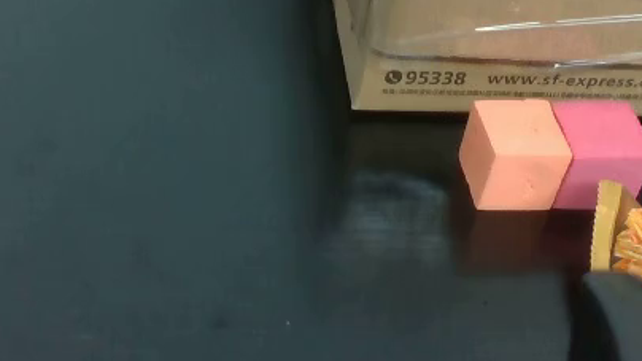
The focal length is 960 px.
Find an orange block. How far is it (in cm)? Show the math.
Pixel: (517, 155)
Edge pixels: (460, 155), (571, 155)
Size in pixels = 571 - 460 = 111 px
Real size ≈ 5.1 cm
Distance from the camera = focal length · real size / size in pixels = 960 · 5.1 / 111 = 44.1 cm
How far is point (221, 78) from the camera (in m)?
0.491
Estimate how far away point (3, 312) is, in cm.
36.9
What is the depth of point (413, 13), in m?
0.435
